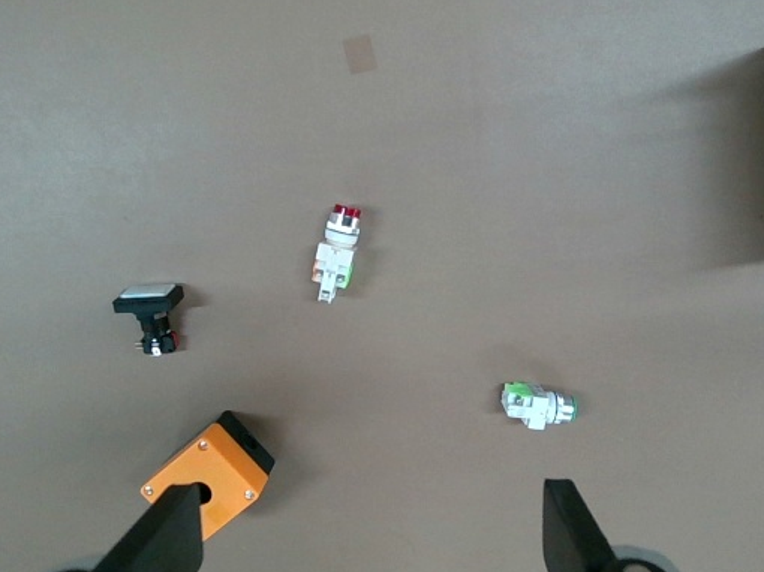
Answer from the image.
Estimate how far from the lens the white cap is. I need it in cm. Roughly is fine. Return JSON.

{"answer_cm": 50}

How far ahead, along the approach direction, is the orange box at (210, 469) from the gripper fingers? I need it in cm. Roughly is fine. Return JSON.

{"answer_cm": 31}

The gripper needs to line up with the white cap; what side-to-side move does that take? I need it in cm. Roughly is fine. Return JSON. Use signs: + is right.

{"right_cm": -21}

From the wrist camera, does the orange box show up left or right of the gripper? Return JSON.

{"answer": "left"}

